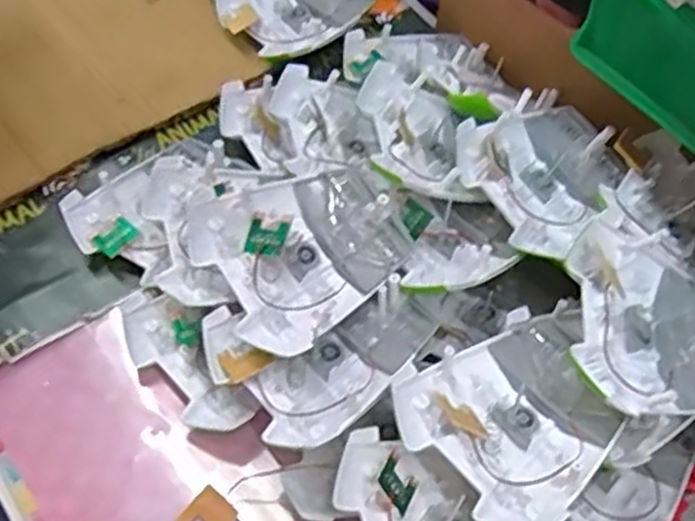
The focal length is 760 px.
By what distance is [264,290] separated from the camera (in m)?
0.419

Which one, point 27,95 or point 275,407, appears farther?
point 27,95

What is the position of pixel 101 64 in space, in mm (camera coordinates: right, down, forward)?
(-182, -148, 589)

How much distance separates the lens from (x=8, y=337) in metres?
0.465

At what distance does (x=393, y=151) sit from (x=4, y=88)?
30.4 cm

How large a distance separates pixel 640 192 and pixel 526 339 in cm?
13.1

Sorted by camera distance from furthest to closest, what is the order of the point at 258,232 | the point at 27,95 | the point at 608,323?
the point at 27,95 → the point at 258,232 → the point at 608,323

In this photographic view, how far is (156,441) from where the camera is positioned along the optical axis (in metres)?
0.432

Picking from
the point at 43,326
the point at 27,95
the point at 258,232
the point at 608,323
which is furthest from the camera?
the point at 27,95

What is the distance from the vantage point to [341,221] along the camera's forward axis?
43.6 centimetres

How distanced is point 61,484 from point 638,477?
310 mm

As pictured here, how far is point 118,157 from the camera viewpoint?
0.548m

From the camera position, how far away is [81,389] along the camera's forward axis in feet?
1.478

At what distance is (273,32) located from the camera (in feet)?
1.948

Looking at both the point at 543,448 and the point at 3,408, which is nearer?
the point at 543,448

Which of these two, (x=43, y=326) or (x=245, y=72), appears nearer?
(x=43, y=326)

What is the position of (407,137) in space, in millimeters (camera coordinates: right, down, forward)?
(40, -78, 479)

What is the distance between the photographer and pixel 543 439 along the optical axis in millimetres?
369

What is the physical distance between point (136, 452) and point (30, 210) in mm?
195

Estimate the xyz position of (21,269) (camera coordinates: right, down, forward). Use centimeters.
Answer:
(-20.1, 0.5, 49.8)

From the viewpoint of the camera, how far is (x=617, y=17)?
406 mm

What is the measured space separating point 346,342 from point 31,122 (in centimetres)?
29.9

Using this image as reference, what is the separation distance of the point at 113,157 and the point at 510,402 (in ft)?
1.078
